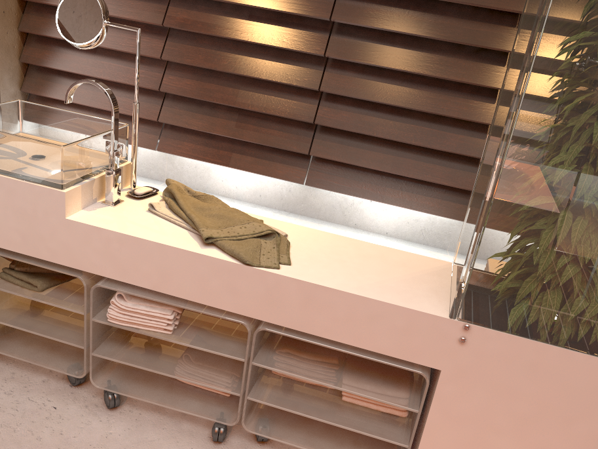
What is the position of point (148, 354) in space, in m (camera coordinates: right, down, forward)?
(-0.46, 0.40, 1.79)

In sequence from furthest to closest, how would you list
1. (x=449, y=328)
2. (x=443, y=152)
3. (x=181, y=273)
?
(x=443, y=152)
(x=181, y=273)
(x=449, y=328)

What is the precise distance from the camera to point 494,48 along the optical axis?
298 cm

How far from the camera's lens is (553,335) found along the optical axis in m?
1.36

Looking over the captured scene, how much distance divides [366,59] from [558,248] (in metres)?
2.12

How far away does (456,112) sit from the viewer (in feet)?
10.3

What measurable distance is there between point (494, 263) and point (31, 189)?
1.24m

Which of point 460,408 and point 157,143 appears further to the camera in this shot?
point 157,143

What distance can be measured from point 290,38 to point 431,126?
929 mm

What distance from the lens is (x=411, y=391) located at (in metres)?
1.61

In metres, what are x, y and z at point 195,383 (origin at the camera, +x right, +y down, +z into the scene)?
(-0.30, 0.47, 1.70)

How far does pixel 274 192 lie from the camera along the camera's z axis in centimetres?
377

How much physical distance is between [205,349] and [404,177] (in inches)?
81.6

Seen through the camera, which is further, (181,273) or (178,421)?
(178,421)

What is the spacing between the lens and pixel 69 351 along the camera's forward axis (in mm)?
1932

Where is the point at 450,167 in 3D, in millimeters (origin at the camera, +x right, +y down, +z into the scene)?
(862, -323, 3288)

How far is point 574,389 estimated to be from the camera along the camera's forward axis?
140 cm

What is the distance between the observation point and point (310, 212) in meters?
3.75

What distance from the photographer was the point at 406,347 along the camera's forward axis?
1.48 metres

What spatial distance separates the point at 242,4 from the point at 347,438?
2.45m

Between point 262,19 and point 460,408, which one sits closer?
point 460,408

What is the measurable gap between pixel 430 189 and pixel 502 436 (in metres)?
2.05

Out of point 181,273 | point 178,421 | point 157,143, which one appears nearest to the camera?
point 181,273
